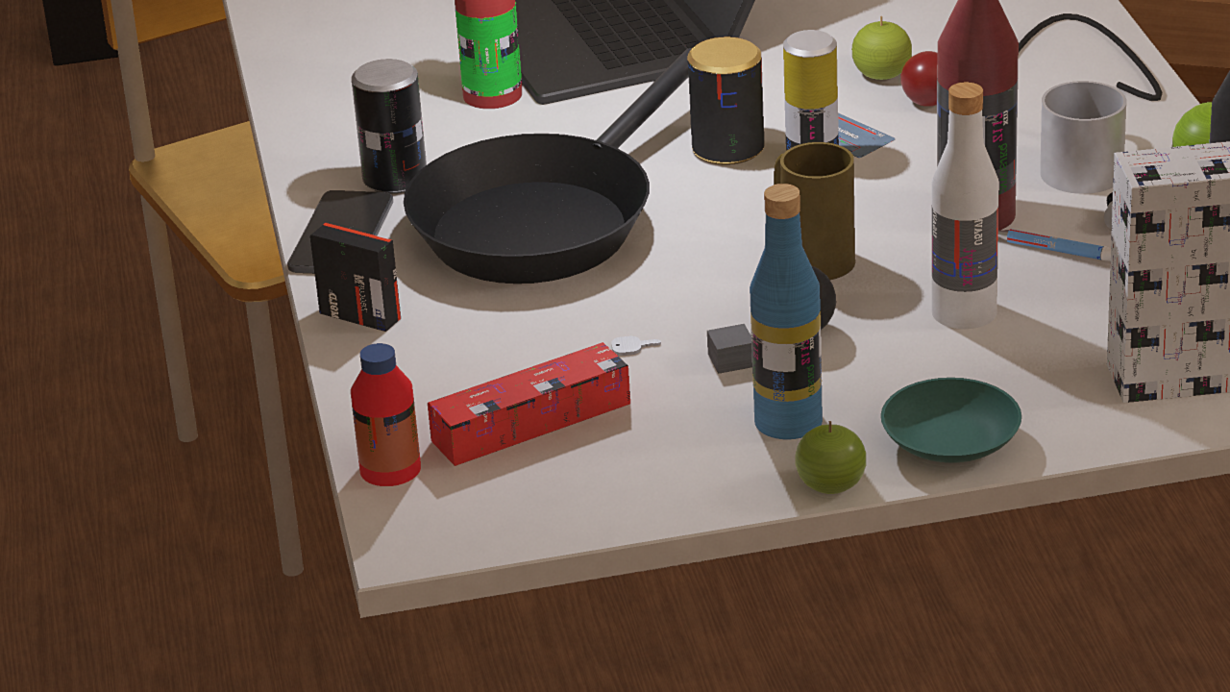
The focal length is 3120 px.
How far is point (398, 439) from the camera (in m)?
2.671
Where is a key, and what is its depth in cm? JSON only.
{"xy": [631, 345], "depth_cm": 285.6}
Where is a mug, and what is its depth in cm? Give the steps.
Location: (1081, 135)
Opposite edges: (1040, 136), (1124, 138)
Size in the image = √((1124 − 1040)² + (138 − 136)²) = 84 px
True size ≈ 8.1 cm
Distance = focal length × true size ÷ size in the image = 3120 × 8.1 ÷ 84 = 300.9 cm
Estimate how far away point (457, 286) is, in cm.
296.8
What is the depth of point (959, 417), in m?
2.728
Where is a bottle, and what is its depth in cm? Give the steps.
Location: (965, 219)
Opposite edges: (932, 205), (997, 205)
Size in the image = 997 − 932 = 65 px
True size ≈ 5.8 cm
Distance = focal length × true size ÷ size in the image = 3120 × 5.8 ÷ 65 = 278.4 cm
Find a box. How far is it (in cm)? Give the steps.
Location: (528, 404)
Opposite edges: (431, 437), (628, 369)
Size in the image = √((628 − 431)² + (437 − 369)²) = 208 px
True size ≈ 18.5 cm
Distance = focal length × true size ÷ size in the image = 3120 × 18.5 ÷ 208 = 277.5 cm
